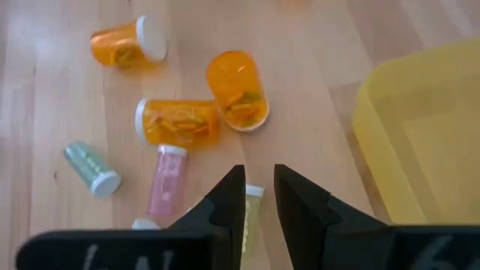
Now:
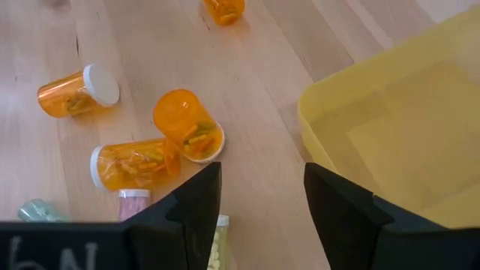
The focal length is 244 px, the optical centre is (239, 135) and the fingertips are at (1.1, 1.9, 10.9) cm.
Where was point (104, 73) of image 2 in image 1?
[155, 26]
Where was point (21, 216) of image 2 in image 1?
[66, 156]
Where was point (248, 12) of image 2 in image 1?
out of view
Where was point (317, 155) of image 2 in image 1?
[367, 142]
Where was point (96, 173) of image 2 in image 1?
[140, 125]
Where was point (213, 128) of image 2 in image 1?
[259, 98]
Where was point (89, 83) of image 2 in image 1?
[141, 34]
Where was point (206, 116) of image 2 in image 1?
[257, 83]
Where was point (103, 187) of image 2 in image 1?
[144, 139]
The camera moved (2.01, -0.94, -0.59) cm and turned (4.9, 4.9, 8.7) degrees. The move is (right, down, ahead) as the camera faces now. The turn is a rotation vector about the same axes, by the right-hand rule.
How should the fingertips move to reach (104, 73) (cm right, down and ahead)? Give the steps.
In image 1: (155, 26)
Lens distortion: small
With the camera's turn undone = (155, 26) rotated by (-4.9, -4.9, -8.7) degrees = (120, 62)
Disparity in x = 120 - 104 = 16 px
Pixels from centre = 120 - 239 = -119 px
Depth = (focal length × move right - pixels from centre × move ahead) / disparity = (244 × 2.01 - (-119) × (-0.59)) / 16 = (490.44 - 70.21) / 16 = 420.23 / 16 = 26.3 cm
Right of the camera ≈ -14.7 cm
Down from the camera ≈ -6.8 cm
From the fingertips = (right, down, depth) - fingertips = (-14.7, -6.8, 26.3) - (1.1, 1.9, 10.9) = (-15.8, -8.7, 15.4) cm
Between the fingers? no
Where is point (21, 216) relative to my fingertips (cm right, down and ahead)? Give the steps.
In image 1: (66, 156)
Lens distortion: small
With the camera's turn undone = (66, 156) rotated by (-4.9, -4.9, -8.7) degrees = (37, 209)
Disparity in x = 37 - 21 = 16 px
Pixels from centre = 37 - 239 = -202 px
Depth = (focal length × move right - pixels from centre × move ahead) / disparity = (244 × 2.01 - (-202) × (-0.59)) / 16 = (490.44 - 119.18) / 16 = 371.26 / 16 = 23.2 cm
Right of the camera ≈ -21.0 cm
Down from the camera ≈ 7.8 cm
From the fingertips = (right, down, depth) - fingertips = (-21.0, 7.8, 23.2) - (1.1, 1.9, 10.9) = (-22.1, 5.9, 12.3) cm
Between the fingers? no
